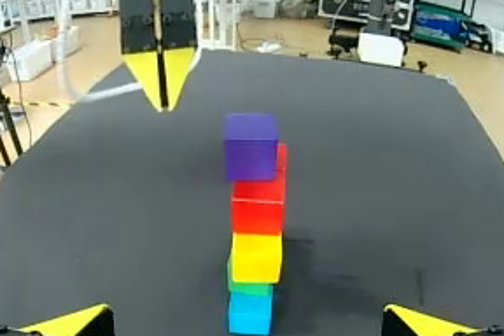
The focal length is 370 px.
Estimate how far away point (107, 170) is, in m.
0.418
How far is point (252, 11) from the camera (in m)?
3.675
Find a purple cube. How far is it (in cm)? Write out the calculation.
Location: (249, 146)
Endpoints: (252, 114), (252, 181)
Size in pixels = 181 - 114 = 67 px
Physical size ≈ 4.1 cm
Depth = focal length · physical size / size in pixels = 370 · 4.1 / 67 = 22.6 cm
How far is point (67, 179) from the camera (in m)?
0.402
